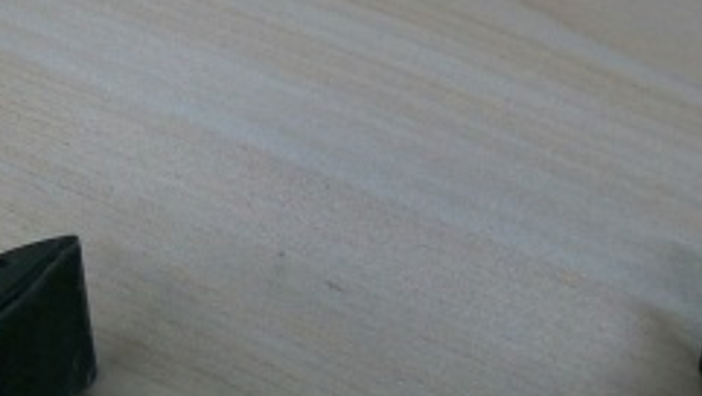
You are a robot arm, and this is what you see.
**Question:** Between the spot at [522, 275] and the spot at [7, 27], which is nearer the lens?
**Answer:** The spot at [522, 275]

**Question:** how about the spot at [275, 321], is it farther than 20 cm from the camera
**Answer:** No

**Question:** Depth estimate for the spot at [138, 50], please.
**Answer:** 12.5 cm

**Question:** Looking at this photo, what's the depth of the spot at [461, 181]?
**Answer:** 11.2 cm

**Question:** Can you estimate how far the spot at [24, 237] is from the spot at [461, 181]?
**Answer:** 7.6 cm

